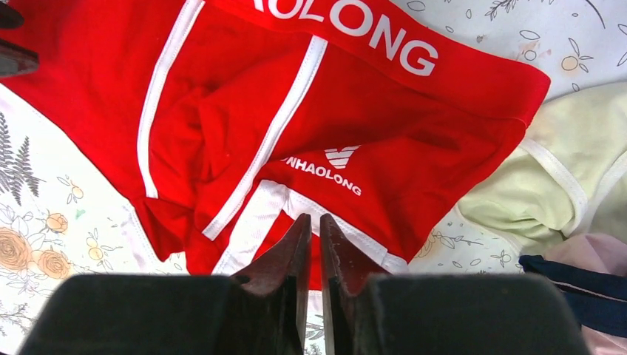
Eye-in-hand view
How far ahead of the fingertips, along the approach axis, is the underwear located at 255,111 (inches)? No need to be exact. Write numbers in words. Answer: three inches
does the gripper's pointing line pass within 0.6 inches of the underwear located at 255,111
(yes/no) Answer: no
